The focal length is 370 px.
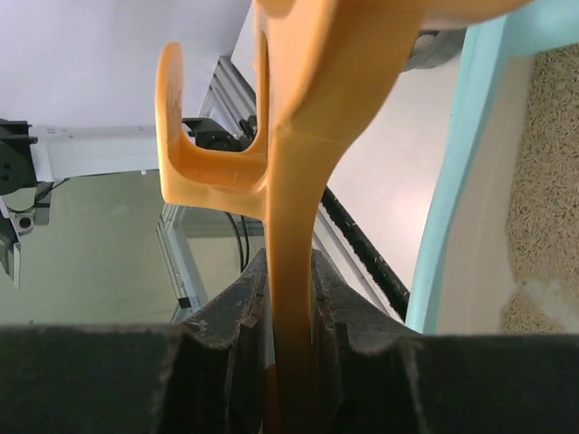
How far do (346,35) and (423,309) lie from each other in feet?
0.65

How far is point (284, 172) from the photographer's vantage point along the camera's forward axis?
7.9 centimetres

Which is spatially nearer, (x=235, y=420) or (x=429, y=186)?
(x=235, y=420)

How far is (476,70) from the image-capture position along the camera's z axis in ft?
0.78

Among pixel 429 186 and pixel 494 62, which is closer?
pixel 494 62

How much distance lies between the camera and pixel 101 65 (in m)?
0.69

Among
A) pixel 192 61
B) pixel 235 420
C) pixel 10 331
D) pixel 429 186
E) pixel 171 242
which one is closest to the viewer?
pixel 10 331

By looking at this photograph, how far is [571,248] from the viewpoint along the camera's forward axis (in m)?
0.28

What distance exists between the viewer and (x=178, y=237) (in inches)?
39.57

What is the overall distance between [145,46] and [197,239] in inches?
19.34

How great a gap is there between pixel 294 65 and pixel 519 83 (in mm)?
303

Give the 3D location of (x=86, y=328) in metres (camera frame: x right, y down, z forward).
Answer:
(-0.019, 0.011, 0.035)

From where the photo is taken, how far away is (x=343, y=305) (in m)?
0.09

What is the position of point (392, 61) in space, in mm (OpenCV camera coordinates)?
(18, -27, 63)

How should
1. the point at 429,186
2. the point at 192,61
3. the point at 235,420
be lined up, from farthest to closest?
the point at 192,61 > the point at 429,186 > the point at 235,420

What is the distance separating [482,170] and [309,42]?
28.0 centimetres

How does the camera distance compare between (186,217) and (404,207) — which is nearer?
(404,207)

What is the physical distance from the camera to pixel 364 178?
1.525ft

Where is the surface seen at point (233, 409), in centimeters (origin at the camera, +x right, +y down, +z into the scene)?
(-0.9, 3.1, 6.0)

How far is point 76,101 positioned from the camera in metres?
0.72

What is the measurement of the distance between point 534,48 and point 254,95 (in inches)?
20.11

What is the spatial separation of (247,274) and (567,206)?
0.29m

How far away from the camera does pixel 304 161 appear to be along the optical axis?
7.7 centimetres
